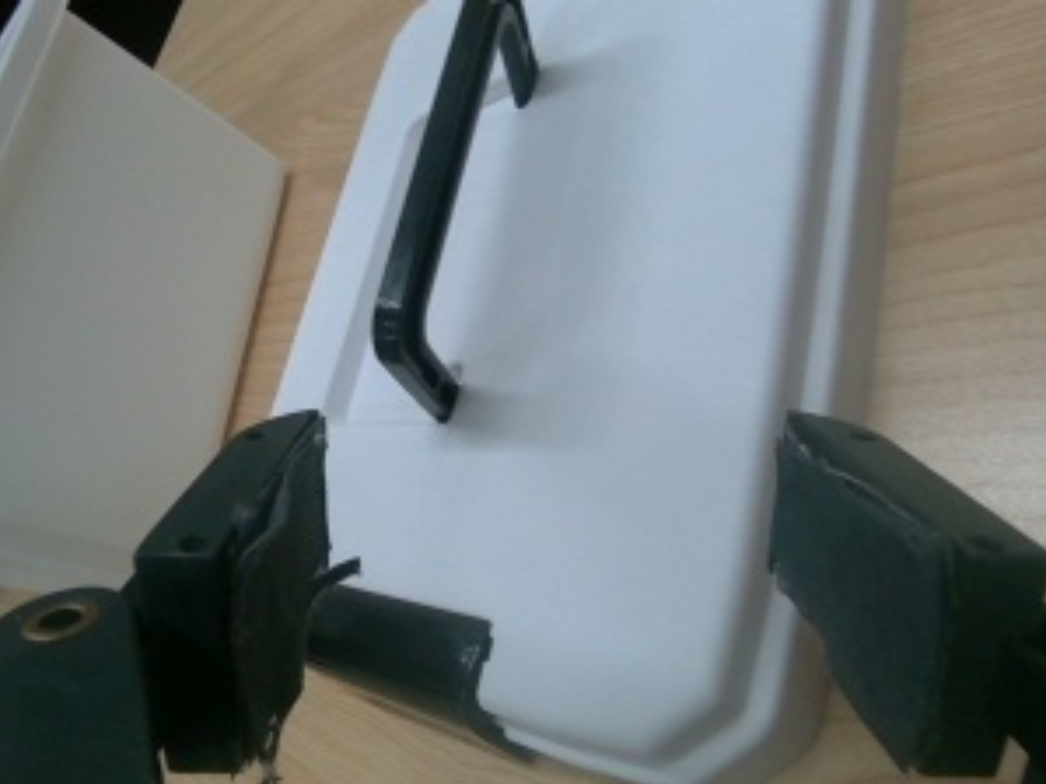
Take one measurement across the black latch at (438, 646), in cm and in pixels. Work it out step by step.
True size ≈ 2.1 cm
Endpoints: (413, 700), (454, 615)
Size in the image = √((454 − 413)² + (700 − 615)²) = 94 px
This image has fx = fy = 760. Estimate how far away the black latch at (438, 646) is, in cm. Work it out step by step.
Distance = focal length × true size / size in the image = 760 × 2.1 / 94 = 17.0 cm
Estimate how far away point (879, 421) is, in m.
0.147
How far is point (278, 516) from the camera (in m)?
0.080
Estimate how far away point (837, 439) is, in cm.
8.9
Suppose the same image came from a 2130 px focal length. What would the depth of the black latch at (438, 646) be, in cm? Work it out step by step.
Distance = focal length × true size / size in the image = 2130 × 2.1 / 94 = 47.6 cm
